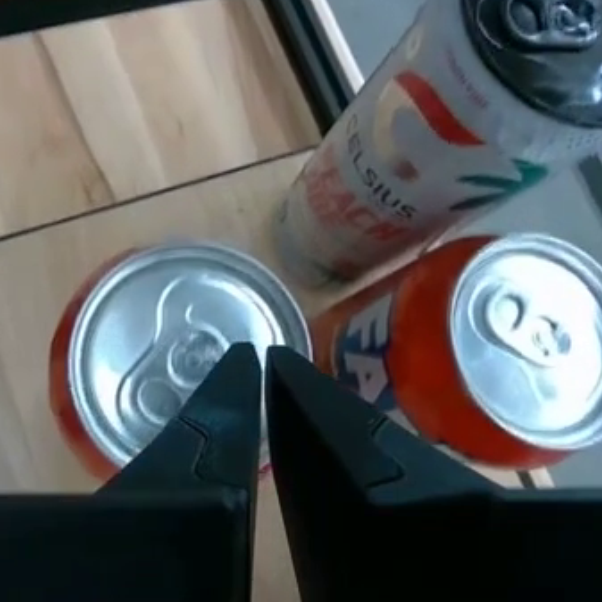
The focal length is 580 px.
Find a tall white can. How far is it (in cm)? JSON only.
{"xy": [454, 111], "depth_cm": 13.4}
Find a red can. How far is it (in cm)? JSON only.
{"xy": [168, 374], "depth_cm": 12.3}
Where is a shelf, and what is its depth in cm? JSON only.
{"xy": [133, 111], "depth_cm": 32.4}
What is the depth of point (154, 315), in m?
0.128
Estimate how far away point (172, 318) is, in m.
0.128
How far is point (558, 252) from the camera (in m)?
0.152
